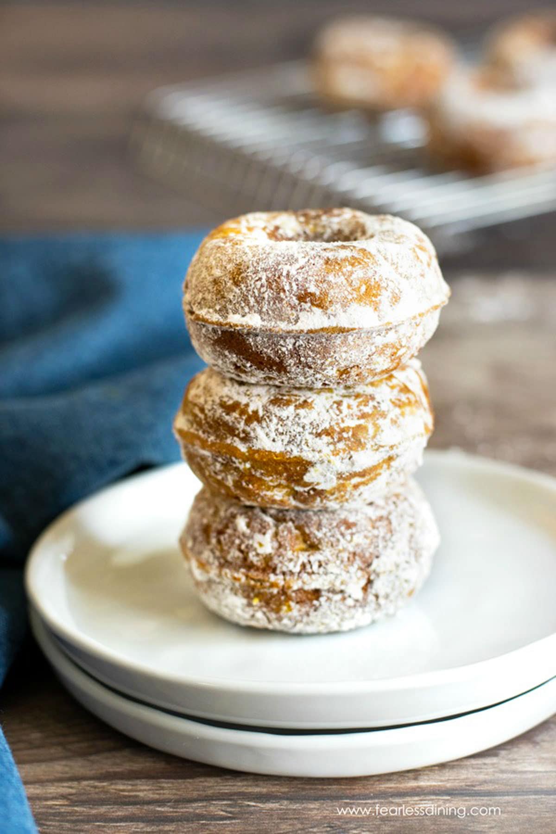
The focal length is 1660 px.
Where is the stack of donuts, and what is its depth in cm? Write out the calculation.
Pixel: (307, 419)
Edge pixels: (301, 632), (318, 212)
Size in pixels = √((318 − 301)² + (632 − 212)²) = 420 px
True size ≈ 11.5 cm
Depth = focal length × true size ÷ size in pixels = 1660 × 11.5 ÷ 420 = 45.5 cm
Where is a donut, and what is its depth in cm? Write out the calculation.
Pixel: (313, 296)
Edge pixels: (183, 304), (446, 288)
Size in pixels = √((446 − 183)² + (304 − 288)²) = 263 px
True size ≈ 6.9 cm
Depth = focal length × true size ÷ size in pixels = 1660 × 6.9 ÷ 263 = 43.6 cm
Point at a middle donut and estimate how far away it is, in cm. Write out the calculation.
Pixel: (304, 437)
Edge pixels: (179, 442), (432, 429)
Size in pixels = √((432 − 179)² + (442 − 429)²) = 253 px
True size ≈ 6.9 cm
Depth = focal length × true size ÷ size in pixels = 1660 × 6.9 ÷ 253 = 45.3 cm
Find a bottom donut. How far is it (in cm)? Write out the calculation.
Pixel: (310, 561)
Edge pixels: (190, 566), (432, 554)
Size in pixels = √((432 − 190)² + (566 − 554)²) = 242 px
True size ≈ 6.7 cm
Depth = focal length × true size ÷ size in pixels = 1660 × 6.7 ÷ 242 = 46.0 cm
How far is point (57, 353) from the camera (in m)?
0.635
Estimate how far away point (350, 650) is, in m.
0.451
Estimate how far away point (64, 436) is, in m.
0.554
